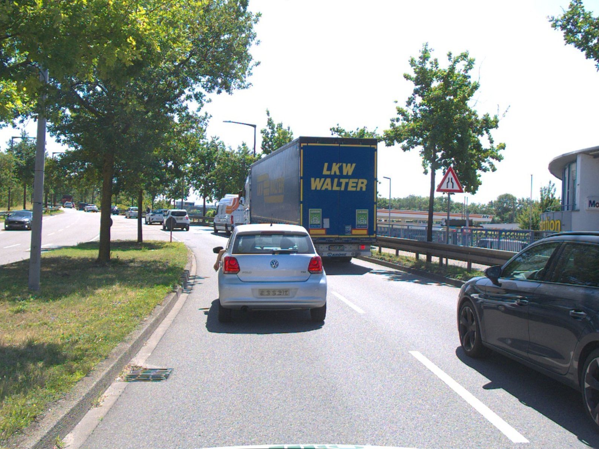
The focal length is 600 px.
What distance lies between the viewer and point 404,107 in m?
20.5

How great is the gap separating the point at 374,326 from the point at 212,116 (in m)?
13.0

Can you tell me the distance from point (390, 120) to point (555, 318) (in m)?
15.9

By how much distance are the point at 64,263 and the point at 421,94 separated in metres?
12.2

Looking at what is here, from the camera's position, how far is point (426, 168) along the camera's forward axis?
2169 centimetres

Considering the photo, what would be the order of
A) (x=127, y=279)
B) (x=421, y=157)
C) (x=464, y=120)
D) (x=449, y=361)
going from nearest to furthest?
(x=449, y=361) → (x=127, y=279) → (x=464, y=120) → (x=421, y=157)

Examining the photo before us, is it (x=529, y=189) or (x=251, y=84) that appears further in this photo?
(x=529, y=189)

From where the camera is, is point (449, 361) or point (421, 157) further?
point (421, 157)

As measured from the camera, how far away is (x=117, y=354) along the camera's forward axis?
6.22 m

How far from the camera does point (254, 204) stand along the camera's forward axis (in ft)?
103

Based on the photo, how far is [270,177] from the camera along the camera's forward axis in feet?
83.7

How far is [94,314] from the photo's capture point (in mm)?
8726

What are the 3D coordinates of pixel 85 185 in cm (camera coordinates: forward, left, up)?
(2066, 739, 128)

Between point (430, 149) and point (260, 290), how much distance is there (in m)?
11.6

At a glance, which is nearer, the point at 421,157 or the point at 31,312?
the point at 31,312

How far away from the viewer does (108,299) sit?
33.9 ft

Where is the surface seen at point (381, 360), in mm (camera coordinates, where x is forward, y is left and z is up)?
(6813, -919, -1455)

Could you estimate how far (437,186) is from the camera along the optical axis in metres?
17.3

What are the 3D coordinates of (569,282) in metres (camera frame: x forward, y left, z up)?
(5.22, -2.31, -0.47)

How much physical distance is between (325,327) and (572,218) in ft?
88.2

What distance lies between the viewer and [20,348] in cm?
646

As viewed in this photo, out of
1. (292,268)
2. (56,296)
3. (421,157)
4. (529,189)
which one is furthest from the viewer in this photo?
(529,189)

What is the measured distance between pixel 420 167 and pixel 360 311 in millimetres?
8124
